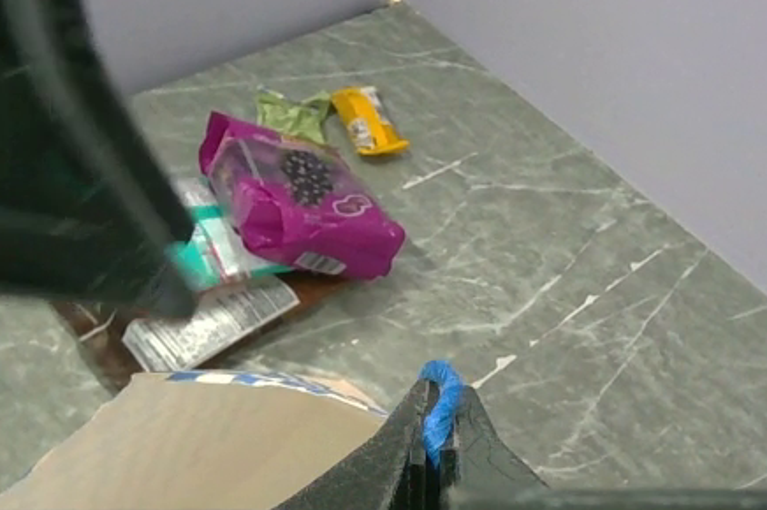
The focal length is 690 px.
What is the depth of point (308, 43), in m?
0.859
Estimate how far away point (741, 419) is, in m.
0.638
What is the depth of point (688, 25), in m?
0.659
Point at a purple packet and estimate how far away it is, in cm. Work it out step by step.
Position in the image: (301, 211)
Edge pixels: (202, 173), (403, 238)
Size in pixels = sqrt((403 - 202)^2 + (238 - 173)^2) = 211 px
Physical size: about 18.4 cm
Distance from the camera = focal length * physical size / size in pixels = 690 * 18.4 / 211 = 60.2 cm
